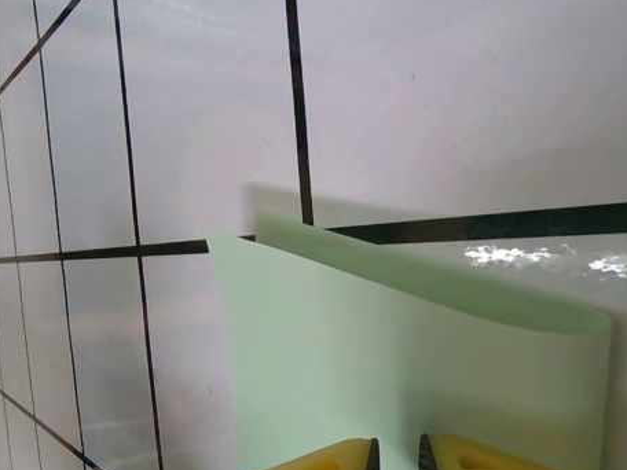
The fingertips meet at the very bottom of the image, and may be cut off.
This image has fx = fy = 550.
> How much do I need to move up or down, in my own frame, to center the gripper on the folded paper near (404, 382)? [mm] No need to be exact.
up 8 millimetres
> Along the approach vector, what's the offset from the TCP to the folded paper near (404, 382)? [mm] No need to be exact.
12 millimetres
